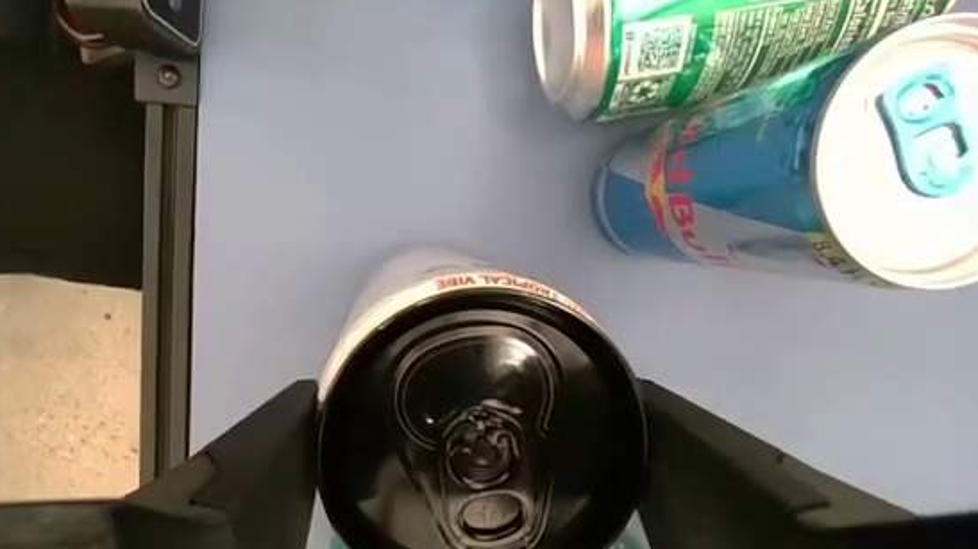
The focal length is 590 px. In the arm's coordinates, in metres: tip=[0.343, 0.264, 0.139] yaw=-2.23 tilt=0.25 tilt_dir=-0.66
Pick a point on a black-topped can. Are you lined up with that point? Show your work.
Black-topped can: at (478, 453)
Going straight down, the gripper lands at: (470, 408)
Error right in the image ~ 0.000 m
Error up in the image ~ -0.003 m
Image right, in the arm's axes = (cos(yaw), sin(yaw)) = (cos(-2.23), sin(-2.23)) = (-0.612, -0.790)
Image up, in the arm's axes = (-sin(yaw), cos(yaw)) = (0.790, -0.612)
Move = error right * image right + error up * image up = 0.000 * (-0.612, -0.790) + (-0.003) * (0.790, -0.612) = (-0.002, 0.002) m
Goal = tip + move = (0.343, 0.264) + (-0.002, 0.002) = (0.341, 0.266) m
Distance to move = sqrt((-0.002)**2 + 0.002**2) = 0.003 m
Lined up (within 0.02 m)? 0.003 < 0.02, so yes
